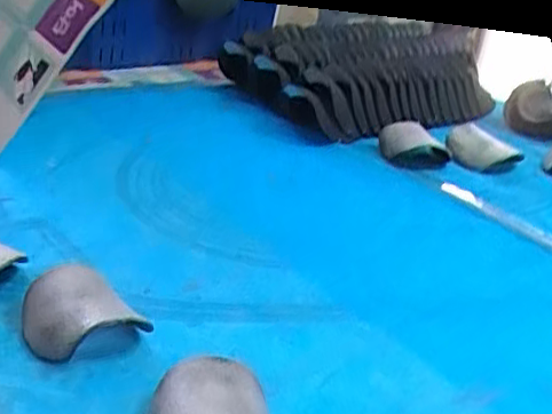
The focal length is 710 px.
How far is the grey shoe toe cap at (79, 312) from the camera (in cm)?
55.7
